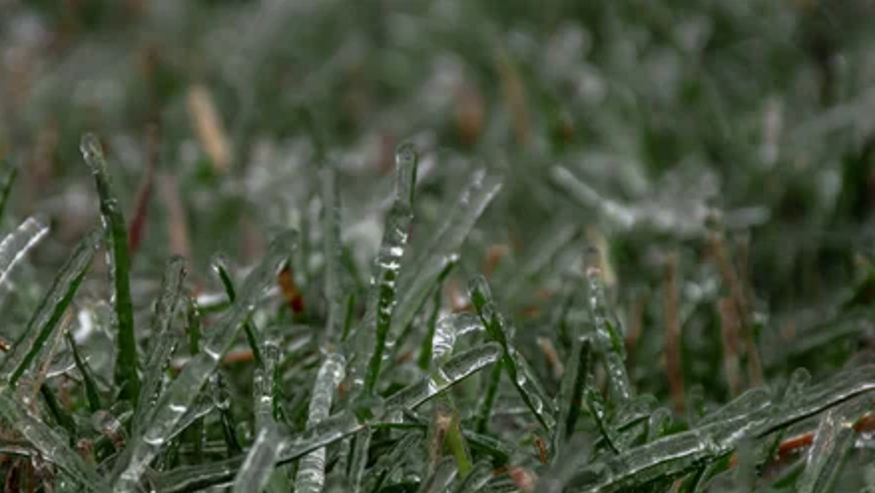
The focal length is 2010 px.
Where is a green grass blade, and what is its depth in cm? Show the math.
Pixel: (116, 270)
Endpoints: (96, 136), (134, 404)
Size in the image = sqrt((134 - 96)^2 + (404 - 136)^2) = 271 px
Physical size ≈ 4.3 cm
Depth = focal length * physical size / size in the image = 2010 * 4.3 / 271 = 31.9 cm
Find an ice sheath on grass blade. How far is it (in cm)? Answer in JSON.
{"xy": [200, 370], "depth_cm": 30.0}
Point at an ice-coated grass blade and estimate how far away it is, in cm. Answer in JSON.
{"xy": [329, 428], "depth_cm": 30.1}
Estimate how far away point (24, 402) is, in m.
0.31
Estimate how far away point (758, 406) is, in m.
0.31
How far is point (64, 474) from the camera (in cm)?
30.5
